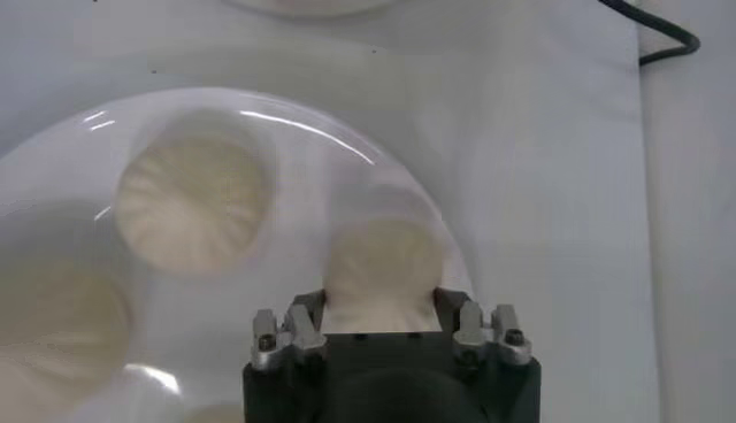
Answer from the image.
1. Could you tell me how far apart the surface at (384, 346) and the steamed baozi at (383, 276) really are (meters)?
0.072m
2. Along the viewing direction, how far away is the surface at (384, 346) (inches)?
6.3in
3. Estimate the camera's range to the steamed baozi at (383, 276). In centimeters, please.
23.1cm
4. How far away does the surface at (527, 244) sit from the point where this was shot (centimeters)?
29.2cm
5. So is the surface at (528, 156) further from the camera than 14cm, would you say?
yes
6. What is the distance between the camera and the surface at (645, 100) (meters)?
0.338m
